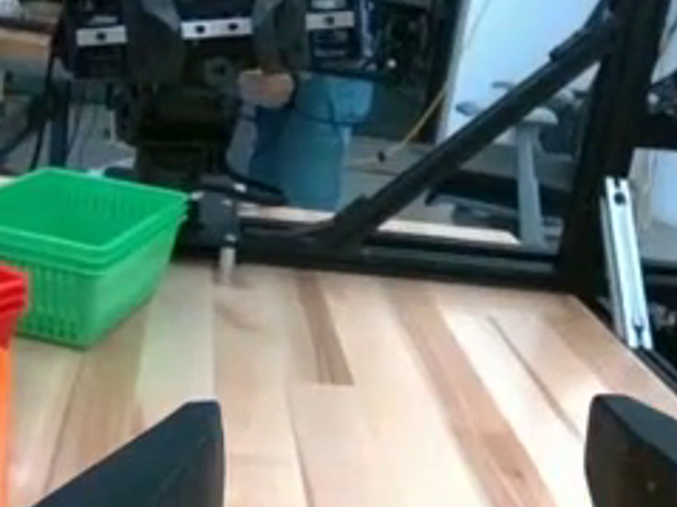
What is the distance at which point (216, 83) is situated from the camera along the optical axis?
60.5cm

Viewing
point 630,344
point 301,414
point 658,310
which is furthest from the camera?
point 658,310

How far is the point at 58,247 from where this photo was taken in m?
0.536

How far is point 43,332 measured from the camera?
0.568m

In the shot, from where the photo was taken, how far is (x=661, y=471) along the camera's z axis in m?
0.087

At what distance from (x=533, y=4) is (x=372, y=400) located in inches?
165.15

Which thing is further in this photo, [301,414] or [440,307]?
[440,307]

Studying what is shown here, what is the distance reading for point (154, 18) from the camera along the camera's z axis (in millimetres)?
553

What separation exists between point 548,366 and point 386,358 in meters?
0.123

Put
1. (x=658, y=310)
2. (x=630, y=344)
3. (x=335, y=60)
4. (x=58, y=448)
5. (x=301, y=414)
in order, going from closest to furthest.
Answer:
(x=58, y=448) < (x=301, y=414) < (x=335, y=60) < (x=630, y=344) < (x=658, y=310)

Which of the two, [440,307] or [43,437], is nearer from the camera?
[43,437]

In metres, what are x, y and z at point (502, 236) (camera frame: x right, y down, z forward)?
(0.175, -0.018, 0.989)

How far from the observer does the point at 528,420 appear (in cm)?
56.8

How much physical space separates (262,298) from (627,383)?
274 millimetres

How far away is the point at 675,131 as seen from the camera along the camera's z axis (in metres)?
0.871

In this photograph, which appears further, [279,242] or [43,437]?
[279,242]

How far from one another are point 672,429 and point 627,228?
727 mm

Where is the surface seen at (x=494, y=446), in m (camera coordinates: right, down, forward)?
(0.090, 0.112, 0.531)

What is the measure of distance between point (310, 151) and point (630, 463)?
7.458ft

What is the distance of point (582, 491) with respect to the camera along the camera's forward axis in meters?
0.496

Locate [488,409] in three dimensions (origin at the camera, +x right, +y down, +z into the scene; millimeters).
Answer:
(94, 98, 577)

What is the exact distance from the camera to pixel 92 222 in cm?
68.7

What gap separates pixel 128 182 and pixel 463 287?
11.79 inches
